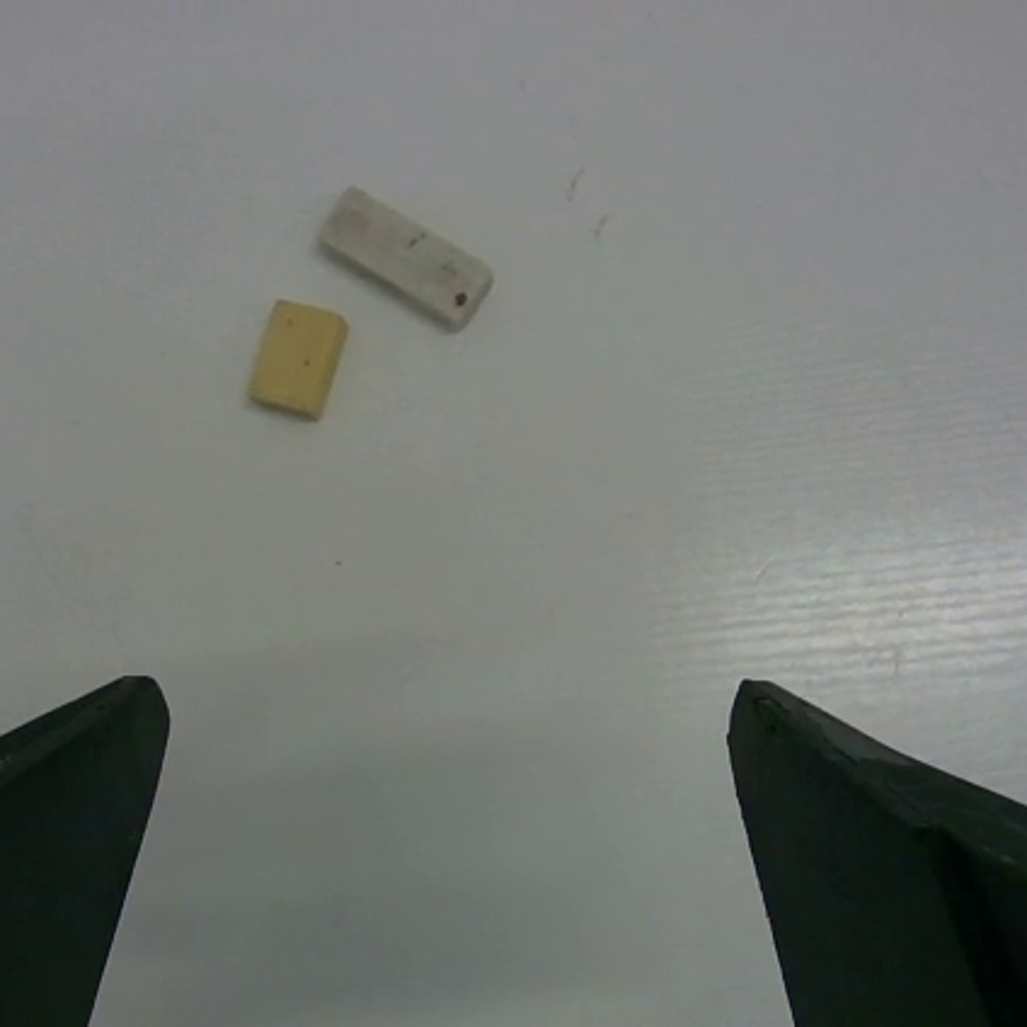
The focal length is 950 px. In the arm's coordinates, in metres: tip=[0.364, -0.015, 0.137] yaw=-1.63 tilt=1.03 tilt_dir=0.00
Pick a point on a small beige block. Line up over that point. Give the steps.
Small beige block: pixel (303, 340)
Spot straight below the gripper: (508, 711)
Gap right in the image ≈ -0.060 m
Gap up in the image ≈ 0.114 m
Image right, in the arm's axes = (cos(yaw), sin(yaw)) = (cos(-1.63), sin(-1.63)) = (-0.059, -0.998)
Image up, in the arm's axes = (-sin(yaw), cos(yaw)) = (0.998, -0.059)
Move = gap right × image right + gap up × image up = -0.060 × (-0.059, -0.998) + 0.114 × (0.998, -0.059) = (0.117, 0.053) m
Target = tip + move = (0.364, -0.015) + (0.117, 0.053) = (0.481, 0.038) m
Length of the move = √(0.117² + 0.053²) = 0.128 m
Already lined up (within 0.02 m)? 0.128 ≥ 0.02, so no
